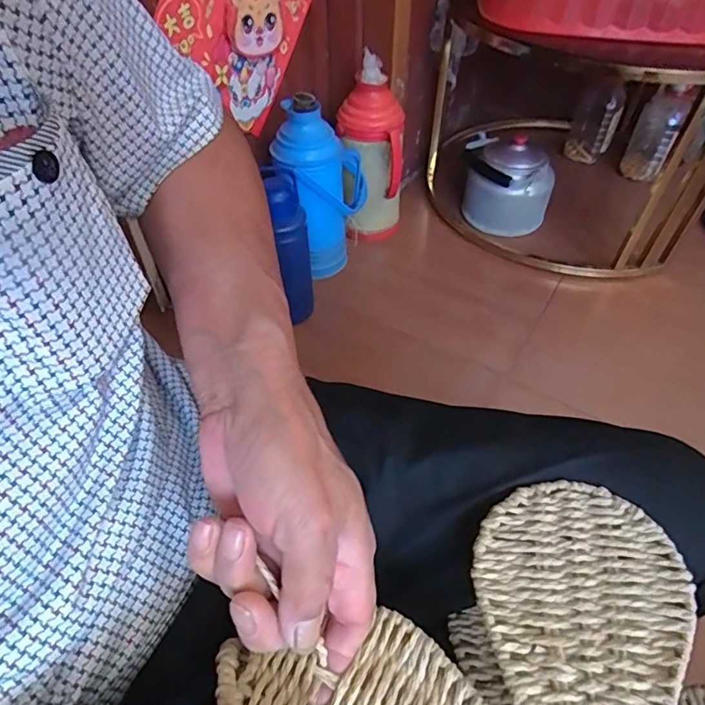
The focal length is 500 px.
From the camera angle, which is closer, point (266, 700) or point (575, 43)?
point (266, 700)

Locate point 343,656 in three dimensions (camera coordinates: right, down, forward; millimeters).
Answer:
(-5, 160, 264)

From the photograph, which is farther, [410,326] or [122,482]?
[410,326]

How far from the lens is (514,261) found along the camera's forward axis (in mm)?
1215

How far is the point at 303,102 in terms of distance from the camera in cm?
93.3

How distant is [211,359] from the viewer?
26.6cm

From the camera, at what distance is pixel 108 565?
25.5cm

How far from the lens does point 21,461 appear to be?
8.93 inches

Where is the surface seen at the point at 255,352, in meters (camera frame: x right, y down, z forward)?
(-0.048, 0.000, 0.249)

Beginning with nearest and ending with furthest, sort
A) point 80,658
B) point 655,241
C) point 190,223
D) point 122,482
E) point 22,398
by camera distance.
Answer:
point 22,398, point 80,658, point 122,482, point 190,223, point 655,241

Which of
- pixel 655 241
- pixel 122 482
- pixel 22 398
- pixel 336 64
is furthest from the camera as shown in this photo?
pixel 655 241

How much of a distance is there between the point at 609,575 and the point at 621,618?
0.85 inches

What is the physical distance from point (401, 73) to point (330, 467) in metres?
1.121

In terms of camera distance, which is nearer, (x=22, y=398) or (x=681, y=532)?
(x=22, y=398)

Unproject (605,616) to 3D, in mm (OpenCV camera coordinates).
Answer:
(137, 143, 272)

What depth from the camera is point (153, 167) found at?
322 millimetres

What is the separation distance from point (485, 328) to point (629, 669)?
32.98 inches

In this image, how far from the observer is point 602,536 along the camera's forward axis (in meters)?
0.297

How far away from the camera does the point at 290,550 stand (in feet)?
0.741

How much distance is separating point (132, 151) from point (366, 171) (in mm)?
891

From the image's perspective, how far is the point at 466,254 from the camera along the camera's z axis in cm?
127.0

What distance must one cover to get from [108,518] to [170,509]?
0.131ft

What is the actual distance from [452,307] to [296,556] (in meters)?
0.954
